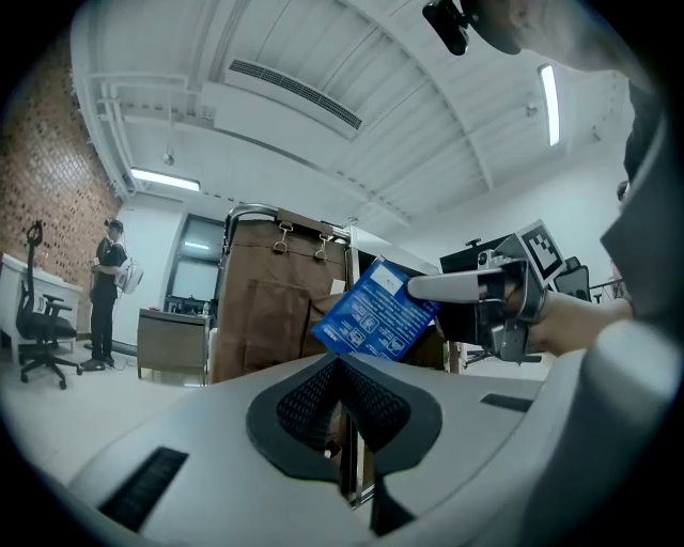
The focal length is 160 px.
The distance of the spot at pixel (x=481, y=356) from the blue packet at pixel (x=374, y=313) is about 3.0m.
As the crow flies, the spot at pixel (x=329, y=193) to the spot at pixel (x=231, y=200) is 1.9m.
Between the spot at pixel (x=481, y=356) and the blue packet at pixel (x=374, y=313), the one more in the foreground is the blue packet at pixel (x=374, y=313).
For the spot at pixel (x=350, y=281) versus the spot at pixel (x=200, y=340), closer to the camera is the spot at pixel (x=350, y=281).
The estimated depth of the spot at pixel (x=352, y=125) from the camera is 1.3m.
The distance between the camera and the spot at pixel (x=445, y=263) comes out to 2.5m.
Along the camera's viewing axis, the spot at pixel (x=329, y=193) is 2.7m out.
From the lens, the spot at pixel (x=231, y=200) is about 2.6m away.
